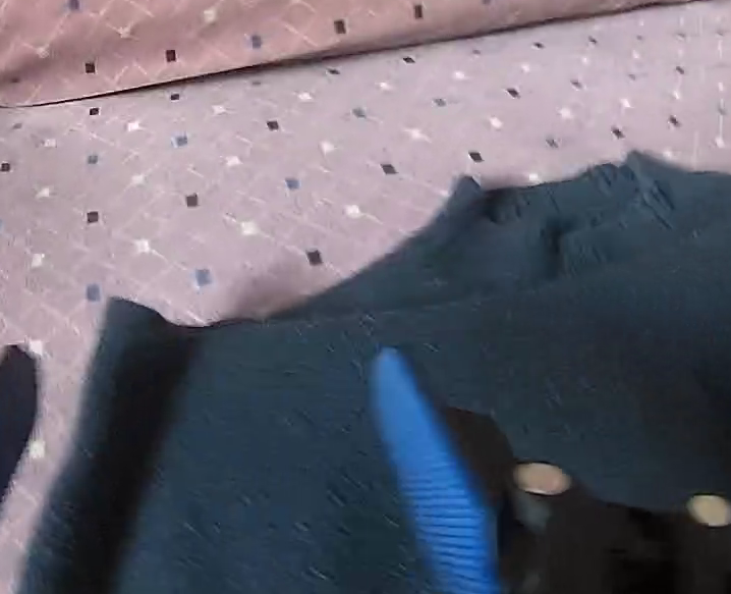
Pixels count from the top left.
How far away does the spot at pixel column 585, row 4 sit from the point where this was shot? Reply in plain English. 42.5 cm.
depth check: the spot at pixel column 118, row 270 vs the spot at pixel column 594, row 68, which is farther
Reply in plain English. The spot at pixel column 594, row 68, I'd say.
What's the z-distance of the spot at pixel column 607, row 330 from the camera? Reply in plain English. I'd say 24.1 cm.
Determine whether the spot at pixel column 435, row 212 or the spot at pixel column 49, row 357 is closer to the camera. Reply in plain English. The spot at pixel column 49, row 357, I think.
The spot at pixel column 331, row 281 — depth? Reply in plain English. Depth: 28.7 cm.
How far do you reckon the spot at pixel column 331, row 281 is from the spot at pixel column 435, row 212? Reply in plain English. Close to 6.8 cm.
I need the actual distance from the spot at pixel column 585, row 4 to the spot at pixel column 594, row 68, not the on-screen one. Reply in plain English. Close to 6.4 cm.
